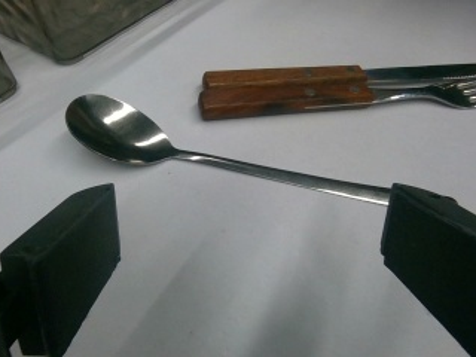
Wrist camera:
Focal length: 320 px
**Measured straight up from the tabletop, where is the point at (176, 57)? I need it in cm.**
roughly 0.0 centimetres

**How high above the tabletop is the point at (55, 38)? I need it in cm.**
roughly 1.8 centimetres

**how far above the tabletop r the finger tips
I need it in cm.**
roughly 3.0 centimetres

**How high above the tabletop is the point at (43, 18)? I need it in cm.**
roughly 3.0 centimetres

